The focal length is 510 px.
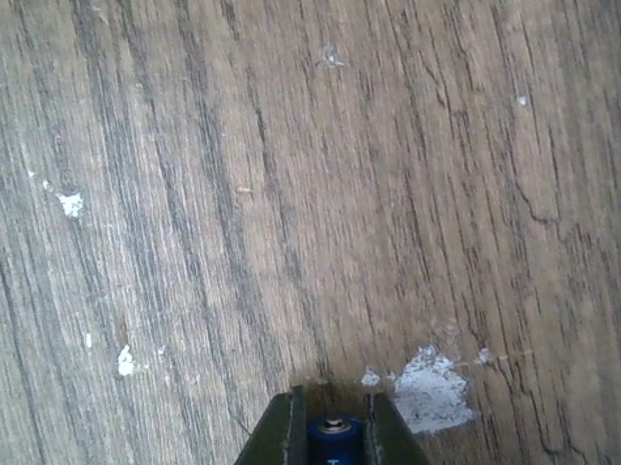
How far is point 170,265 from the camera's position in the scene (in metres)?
0.100

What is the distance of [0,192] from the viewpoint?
4.07 inches

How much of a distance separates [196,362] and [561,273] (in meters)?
0.072

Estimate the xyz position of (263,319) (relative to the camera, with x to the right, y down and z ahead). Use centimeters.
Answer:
(-0.9, 1.7, 9.9)

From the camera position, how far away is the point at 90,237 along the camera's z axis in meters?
0.102

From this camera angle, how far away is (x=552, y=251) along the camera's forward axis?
0.092 meters

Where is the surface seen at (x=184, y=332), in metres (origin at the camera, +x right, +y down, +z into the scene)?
(-0.024, 0.020, 0.101)

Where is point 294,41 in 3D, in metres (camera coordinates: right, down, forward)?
(-0.003, -0.035, 0.095)

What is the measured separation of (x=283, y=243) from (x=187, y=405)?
0.038 m

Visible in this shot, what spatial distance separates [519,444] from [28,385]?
0.322 feet

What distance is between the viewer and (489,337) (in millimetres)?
94

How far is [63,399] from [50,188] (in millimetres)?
42

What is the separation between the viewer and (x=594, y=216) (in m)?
0.091

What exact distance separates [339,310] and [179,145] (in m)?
0.044

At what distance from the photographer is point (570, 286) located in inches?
3.62

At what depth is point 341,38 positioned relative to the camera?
0.309 feet

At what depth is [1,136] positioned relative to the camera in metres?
0.103
